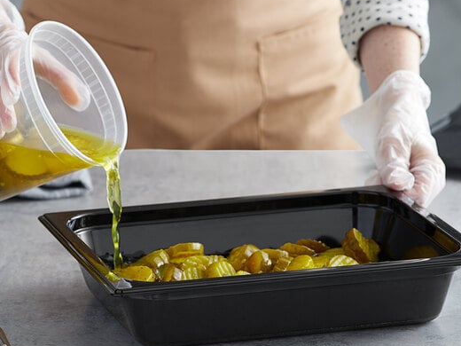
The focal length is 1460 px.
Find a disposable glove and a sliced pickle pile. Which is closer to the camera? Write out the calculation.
Disposable glove: at (400, 137), depth ≈ 144.5 cm
Sliced pickle pile: at (247, 260), depth ≈ 122.2 cm
Depths: 122.2 < 144.5
Answer: sliced pickle pile
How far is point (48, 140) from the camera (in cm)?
113.2
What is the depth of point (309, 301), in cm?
114.6
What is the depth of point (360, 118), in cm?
152.6
